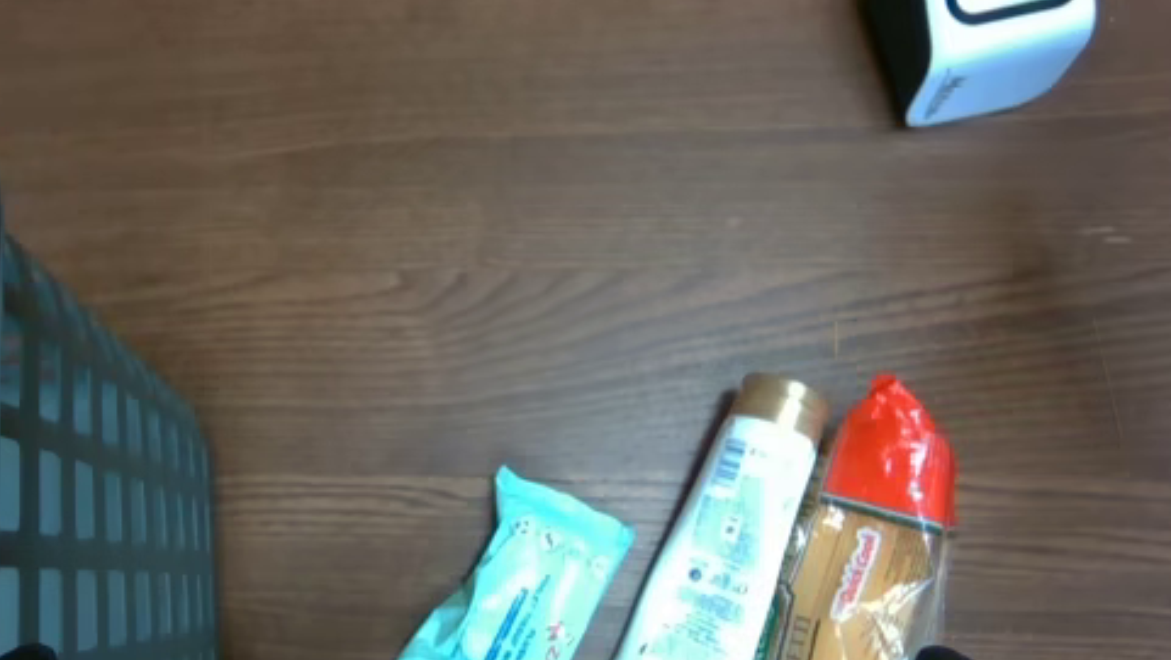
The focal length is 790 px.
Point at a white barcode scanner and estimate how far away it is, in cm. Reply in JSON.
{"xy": [984, 32], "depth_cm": 41.6}
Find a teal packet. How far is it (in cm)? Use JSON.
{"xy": [492, 649], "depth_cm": 39.9}
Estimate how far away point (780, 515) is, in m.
0.392
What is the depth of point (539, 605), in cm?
40.4
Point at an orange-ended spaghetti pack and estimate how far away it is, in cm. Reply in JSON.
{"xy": [860, 590], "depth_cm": 37.7}
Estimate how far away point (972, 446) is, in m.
0.434
